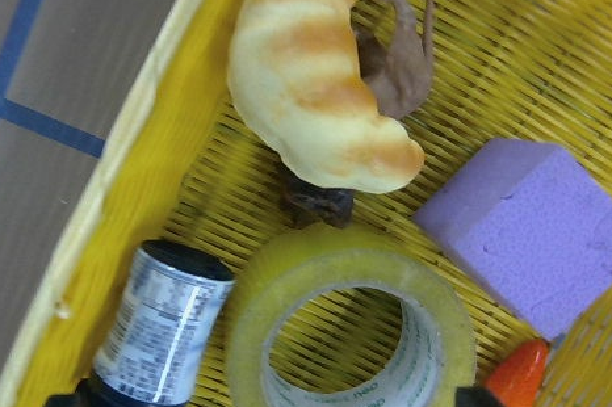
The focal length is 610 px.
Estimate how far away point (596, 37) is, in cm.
28.5
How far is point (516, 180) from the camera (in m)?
0.261
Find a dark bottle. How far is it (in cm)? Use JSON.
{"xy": [159, 339], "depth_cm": 26.6}
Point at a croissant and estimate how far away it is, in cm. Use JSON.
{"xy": [315, 64], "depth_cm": 22.9}
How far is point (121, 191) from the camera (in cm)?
24.9
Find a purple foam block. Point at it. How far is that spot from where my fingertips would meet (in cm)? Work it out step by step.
Where the fingertips would meet: pixel (264, 402), depth: about 16.0 cm
Purple foam block: pixel (527, 230), depth: about 26.0 cm
Ahead = object depth - fingertip depth = 26.0 - 16.0 = 10.0 cm
Right of the fingertips: about 12.0 cm
Down from the fingertips: about -3.7 cm
Distance = sqrt(ahead^2 + right^2 + down^2) = sqrt(10.0^2 + 12.0^2 + (-3.7)^2) = 16.1 cm
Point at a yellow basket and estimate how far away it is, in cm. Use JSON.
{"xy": [150, 117], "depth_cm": 24.1}
